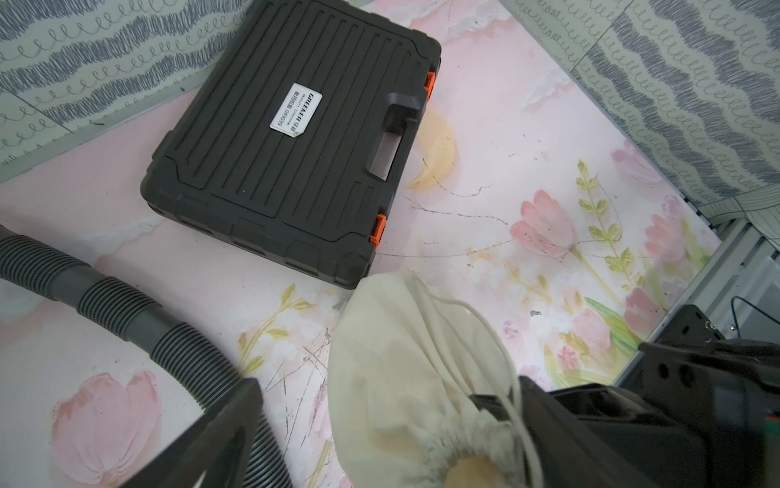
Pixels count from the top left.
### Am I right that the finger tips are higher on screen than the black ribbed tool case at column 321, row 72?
no

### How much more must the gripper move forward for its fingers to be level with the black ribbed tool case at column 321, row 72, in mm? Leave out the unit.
360

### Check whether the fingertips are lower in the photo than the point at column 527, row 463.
no

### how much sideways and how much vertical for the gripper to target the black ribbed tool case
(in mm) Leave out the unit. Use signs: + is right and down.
[-85, -108]

